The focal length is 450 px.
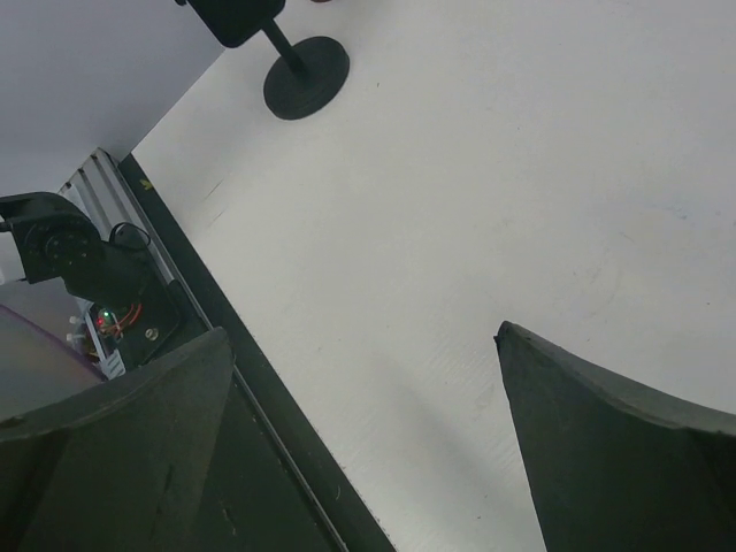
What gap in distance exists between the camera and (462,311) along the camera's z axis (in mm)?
345

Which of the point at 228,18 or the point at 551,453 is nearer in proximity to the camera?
the point at 551,453

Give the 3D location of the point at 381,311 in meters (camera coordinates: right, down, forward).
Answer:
(0.010, 0.024, 0.377)

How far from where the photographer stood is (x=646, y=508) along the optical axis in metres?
0.07

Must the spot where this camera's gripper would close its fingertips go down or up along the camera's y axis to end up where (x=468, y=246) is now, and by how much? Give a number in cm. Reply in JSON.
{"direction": "up", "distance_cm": 4.6}

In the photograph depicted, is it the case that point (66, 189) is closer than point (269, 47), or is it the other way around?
point (269, 47)

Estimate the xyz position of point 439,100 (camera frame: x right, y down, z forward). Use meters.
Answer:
(0.068, -0.176, 0.434)

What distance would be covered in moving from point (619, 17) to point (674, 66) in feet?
0.24

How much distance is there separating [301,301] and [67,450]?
34.8 centimetres

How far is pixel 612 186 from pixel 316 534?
1.107ft

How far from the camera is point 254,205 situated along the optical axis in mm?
494

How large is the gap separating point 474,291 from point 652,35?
0.26 metres

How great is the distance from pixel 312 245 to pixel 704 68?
1.137 ft

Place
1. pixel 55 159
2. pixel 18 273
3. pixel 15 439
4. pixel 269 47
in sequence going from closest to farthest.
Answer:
pixel 15 439
pixel 18 273
pixel 269 47
pixel 55 159

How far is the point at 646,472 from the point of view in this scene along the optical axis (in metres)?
0.07

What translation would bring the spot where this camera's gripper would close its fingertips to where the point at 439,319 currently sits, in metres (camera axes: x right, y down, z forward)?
(0.057, 0.011, 0.202)

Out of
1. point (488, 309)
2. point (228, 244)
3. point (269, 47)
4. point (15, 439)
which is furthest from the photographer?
point (269, 47)

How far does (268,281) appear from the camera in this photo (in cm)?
44.3

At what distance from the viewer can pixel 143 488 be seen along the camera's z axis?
91 mm

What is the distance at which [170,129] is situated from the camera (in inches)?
24.91

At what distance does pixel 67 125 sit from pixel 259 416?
0.56m

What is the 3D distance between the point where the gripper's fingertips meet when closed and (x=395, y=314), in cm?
22.1

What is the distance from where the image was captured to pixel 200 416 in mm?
121

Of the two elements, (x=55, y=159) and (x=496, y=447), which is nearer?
(x=496, y=447)

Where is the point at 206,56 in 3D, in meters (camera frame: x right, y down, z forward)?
(-0.259, -0.358, 0.707)

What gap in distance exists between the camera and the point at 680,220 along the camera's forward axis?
302mm

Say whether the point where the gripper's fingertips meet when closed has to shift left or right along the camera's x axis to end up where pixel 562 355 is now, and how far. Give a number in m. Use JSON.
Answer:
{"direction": "right", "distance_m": 0.050}
